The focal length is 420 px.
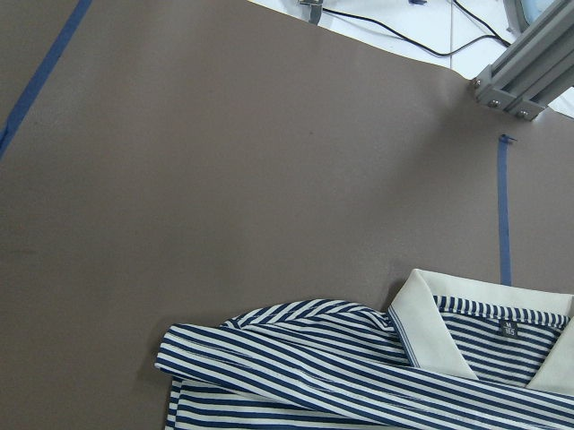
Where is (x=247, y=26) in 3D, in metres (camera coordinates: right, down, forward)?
(-0.037, -0.175, 0.383)

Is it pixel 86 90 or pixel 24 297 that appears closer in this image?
pixel 24 297

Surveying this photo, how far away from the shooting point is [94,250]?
10.78 inches

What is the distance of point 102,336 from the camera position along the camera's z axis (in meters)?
0.256

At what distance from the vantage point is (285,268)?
11.93 inches

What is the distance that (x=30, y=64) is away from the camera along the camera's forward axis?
31.4 centimetres

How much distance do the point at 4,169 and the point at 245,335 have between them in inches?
7.71

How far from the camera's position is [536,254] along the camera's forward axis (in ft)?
1.199

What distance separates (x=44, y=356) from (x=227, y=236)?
133mm

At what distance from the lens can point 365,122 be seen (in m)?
0.374

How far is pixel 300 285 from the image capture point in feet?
0.988

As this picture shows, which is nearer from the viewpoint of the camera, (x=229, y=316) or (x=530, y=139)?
(x=229, y=316)

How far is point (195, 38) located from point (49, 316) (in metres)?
0.250

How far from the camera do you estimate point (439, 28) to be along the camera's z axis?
2.041 feet

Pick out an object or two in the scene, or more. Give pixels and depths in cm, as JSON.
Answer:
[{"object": "collar", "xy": [421, 323], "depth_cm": 29.8}]

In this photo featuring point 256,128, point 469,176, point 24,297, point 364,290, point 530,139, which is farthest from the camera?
point 530,139

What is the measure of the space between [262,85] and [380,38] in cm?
29.9

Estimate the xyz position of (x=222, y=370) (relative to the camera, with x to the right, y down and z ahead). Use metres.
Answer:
(-0.040, 0.094, 0.256)
